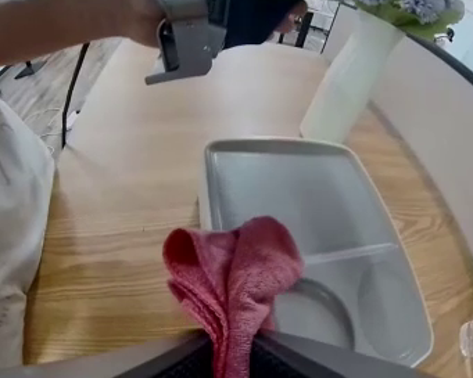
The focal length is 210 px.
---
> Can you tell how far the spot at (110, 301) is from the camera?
around 184 millimetres
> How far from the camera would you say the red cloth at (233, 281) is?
around 97 millimetres
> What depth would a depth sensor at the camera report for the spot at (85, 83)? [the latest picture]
around 2055 millimetres
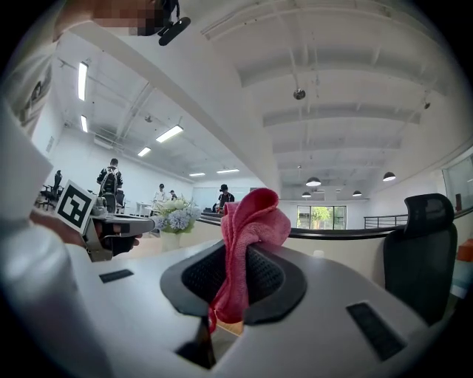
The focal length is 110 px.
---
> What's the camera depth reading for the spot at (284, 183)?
around 5760 millimetres
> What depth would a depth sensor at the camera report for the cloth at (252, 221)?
around 99 millimetres
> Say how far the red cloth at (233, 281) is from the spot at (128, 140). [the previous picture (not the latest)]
around 329 millimetres
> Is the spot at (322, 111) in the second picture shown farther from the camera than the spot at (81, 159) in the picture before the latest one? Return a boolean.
true
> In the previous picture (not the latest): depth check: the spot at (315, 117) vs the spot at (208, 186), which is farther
the spot at (315, 117)
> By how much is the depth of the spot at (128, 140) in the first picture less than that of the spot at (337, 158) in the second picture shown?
3042 millimetres
